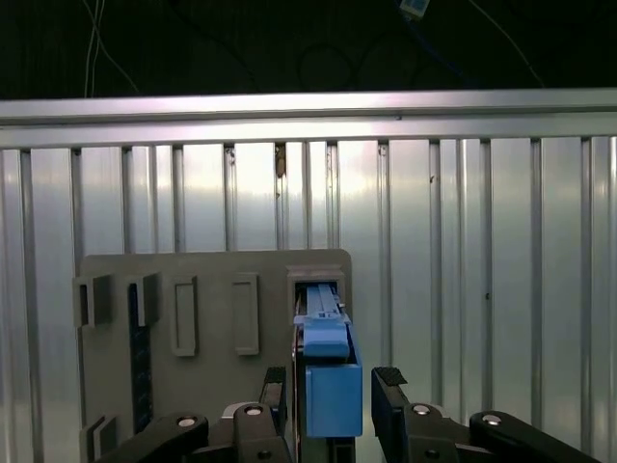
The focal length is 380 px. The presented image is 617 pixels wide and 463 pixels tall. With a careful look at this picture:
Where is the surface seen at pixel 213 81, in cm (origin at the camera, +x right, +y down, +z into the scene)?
(-25.1, -41.8, 103.2)

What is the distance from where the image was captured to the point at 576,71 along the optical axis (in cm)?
100.9

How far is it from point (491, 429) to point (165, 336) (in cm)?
24.7

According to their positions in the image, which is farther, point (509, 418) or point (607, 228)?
point (607, 228)

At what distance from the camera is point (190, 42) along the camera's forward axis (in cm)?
104.3

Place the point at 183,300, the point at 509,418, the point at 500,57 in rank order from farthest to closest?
the point at 500,57 > the point at 183,300 > the point at 509,418

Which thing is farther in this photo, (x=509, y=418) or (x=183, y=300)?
(x=183, y=300)

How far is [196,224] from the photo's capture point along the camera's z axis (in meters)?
0.30

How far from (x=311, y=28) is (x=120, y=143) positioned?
91.3cm

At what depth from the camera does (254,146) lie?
297 millimetres

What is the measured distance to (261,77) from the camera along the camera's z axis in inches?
40.72

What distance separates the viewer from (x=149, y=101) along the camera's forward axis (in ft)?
0.97

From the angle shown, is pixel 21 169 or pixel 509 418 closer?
pixel 509 418

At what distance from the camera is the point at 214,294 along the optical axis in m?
0.29

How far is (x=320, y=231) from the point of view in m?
0.30

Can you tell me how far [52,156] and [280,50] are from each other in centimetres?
87.8

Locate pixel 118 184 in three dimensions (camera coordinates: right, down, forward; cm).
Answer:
(-14.7, -4.0, 29.8)

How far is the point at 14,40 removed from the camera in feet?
3.43

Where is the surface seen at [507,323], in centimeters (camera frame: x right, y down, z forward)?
(16.0, 7.0, 30.2)

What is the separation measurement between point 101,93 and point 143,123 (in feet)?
2.96

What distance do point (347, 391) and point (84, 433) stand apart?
23.5cm

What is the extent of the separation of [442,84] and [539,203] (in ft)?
2.78

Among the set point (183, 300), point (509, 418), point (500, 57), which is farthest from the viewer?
point (500, 57)
